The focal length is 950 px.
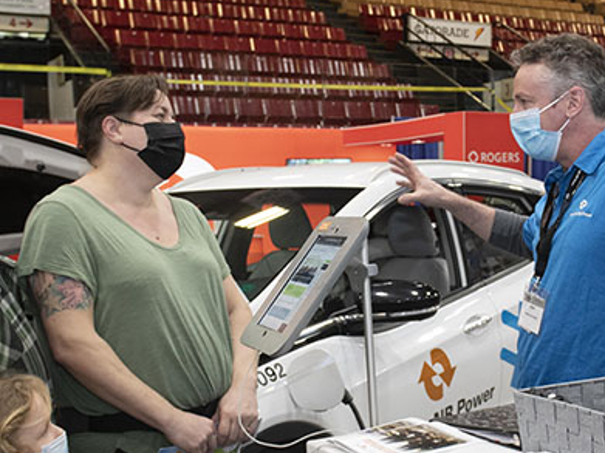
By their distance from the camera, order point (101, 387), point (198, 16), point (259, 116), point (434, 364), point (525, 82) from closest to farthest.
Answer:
point (101, 387)
point (525, 82)
point (434, 364)
point (259, 116)
point (198, 16)

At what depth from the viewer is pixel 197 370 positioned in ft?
6.76

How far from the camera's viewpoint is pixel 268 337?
2.04 metres

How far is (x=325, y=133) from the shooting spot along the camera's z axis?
26.9ft

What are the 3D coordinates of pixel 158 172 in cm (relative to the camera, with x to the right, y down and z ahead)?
(-32, -12, 215)

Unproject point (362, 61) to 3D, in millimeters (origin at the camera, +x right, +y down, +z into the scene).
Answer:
(904, -2489, 14839)

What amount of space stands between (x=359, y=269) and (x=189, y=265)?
70cm

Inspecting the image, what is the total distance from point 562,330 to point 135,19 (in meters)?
12.2

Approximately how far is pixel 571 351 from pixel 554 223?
0.33m

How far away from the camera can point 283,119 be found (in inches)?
468

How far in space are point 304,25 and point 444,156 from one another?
9.00m

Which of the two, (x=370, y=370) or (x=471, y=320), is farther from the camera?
(x=471, y=320)

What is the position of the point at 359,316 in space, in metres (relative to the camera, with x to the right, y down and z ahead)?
(0.17, 0.27, 2.89)

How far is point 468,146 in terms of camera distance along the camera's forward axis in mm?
6719

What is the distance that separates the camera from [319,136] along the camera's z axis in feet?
26.6

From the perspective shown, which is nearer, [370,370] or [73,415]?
[73,415]

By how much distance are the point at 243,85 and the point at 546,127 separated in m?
8.72

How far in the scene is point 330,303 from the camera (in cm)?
298

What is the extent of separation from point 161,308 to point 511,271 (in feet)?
6.38

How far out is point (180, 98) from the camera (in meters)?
11.6

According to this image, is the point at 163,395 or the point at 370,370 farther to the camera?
the point at 370,370

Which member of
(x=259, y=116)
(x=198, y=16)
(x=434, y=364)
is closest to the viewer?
(x=434, y=364)

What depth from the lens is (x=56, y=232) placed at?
6.37 feet
